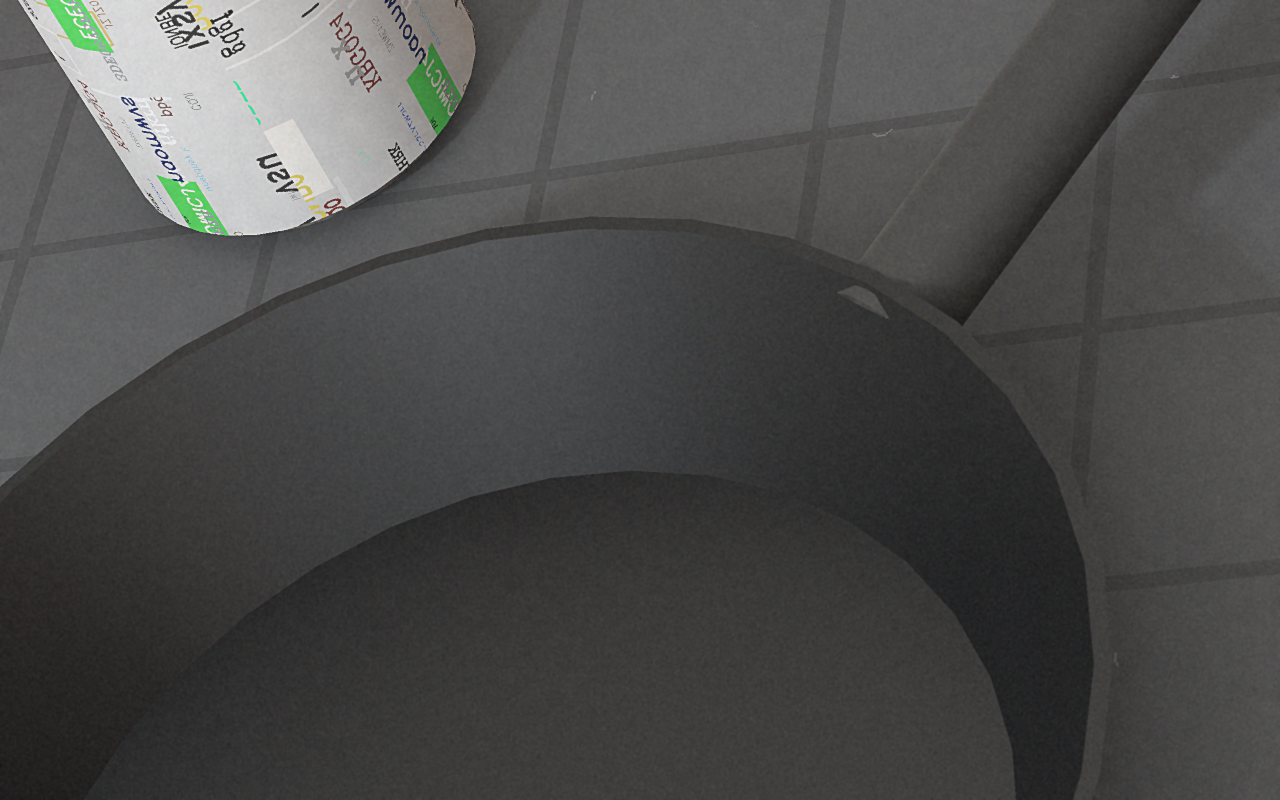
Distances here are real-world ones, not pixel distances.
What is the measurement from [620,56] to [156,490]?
0.479 ft

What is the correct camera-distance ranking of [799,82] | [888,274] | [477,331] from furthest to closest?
[799,82] > [477,331] > [888,274]

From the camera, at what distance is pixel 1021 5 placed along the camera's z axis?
2.623ft

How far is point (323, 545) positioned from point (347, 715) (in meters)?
0.040

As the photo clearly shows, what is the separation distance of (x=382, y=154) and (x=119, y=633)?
0.404 ft

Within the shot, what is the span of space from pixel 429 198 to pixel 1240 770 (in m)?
0.237

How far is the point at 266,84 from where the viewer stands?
0.795 meters

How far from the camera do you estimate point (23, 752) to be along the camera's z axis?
2.427 feet

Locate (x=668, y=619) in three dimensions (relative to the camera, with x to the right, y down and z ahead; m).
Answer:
(0.005, 0.039, 0.723)

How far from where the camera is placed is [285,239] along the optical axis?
2.727 feet

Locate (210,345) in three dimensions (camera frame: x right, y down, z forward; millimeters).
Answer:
(-80, -10, 751)

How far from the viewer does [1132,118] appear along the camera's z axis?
0.769 meters

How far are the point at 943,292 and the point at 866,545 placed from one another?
49mm

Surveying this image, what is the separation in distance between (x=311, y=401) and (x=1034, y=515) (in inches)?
6.12

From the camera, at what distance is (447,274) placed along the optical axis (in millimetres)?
746

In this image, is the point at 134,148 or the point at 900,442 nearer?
the point at 900,442

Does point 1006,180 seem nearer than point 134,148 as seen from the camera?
Yes

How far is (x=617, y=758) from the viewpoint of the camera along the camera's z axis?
707 millimetres

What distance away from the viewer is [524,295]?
0.744m

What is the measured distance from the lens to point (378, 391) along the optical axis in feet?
2.475

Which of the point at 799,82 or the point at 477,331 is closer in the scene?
the point at 477,331

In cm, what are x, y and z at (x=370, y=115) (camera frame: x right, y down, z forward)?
(-5.4, -5.7, 81.1)

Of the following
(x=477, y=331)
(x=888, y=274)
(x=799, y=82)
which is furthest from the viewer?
(x=799, y=82)
